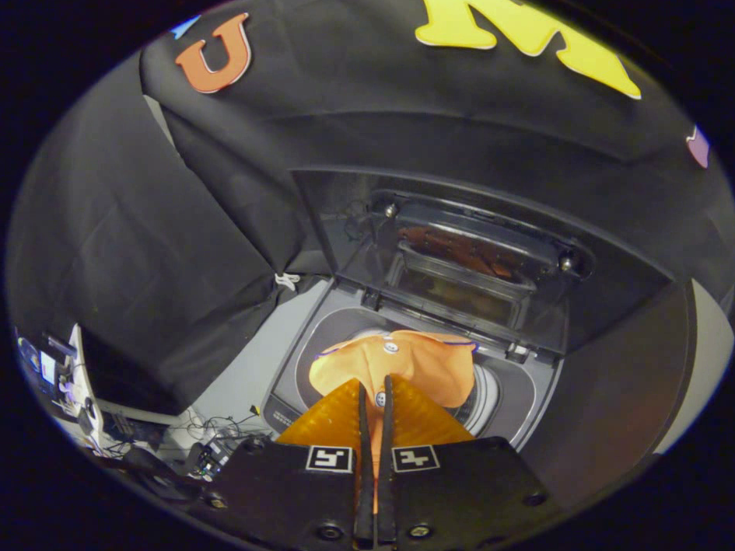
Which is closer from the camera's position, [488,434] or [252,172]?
[488,434]

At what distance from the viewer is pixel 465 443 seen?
6.2cm

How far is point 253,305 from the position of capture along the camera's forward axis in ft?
3.88

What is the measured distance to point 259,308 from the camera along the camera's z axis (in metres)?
1.19

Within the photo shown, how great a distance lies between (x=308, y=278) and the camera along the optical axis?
1.24 metres

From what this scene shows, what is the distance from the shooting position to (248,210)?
869 mm

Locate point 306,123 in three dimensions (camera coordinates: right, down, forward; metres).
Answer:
(-0.143, -0.392, 0.449)

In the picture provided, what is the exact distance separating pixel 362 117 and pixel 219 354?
4.309 ft

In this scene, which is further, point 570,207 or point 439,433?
point 570,207

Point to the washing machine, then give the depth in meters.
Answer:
(543, 385), 0.231 meters

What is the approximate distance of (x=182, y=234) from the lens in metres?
0.73

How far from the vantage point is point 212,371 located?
104.2 centimetres

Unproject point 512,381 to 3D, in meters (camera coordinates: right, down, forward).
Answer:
(0.200, 0.169, 0.276)

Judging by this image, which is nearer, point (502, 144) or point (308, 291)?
point (502, 144)

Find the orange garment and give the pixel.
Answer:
[411, 361]

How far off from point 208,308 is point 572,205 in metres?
1.37

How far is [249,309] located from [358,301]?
1027 millimetres

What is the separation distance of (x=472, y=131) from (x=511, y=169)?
0.386 feet

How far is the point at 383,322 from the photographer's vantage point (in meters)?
0.35
